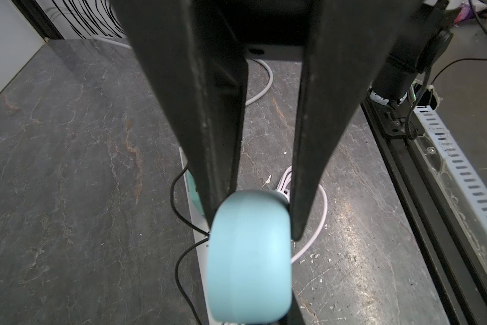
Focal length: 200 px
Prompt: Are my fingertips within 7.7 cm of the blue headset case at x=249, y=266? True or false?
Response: True

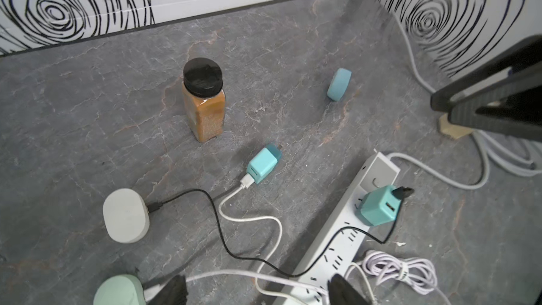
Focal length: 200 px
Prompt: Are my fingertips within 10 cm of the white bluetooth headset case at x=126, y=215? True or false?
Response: False

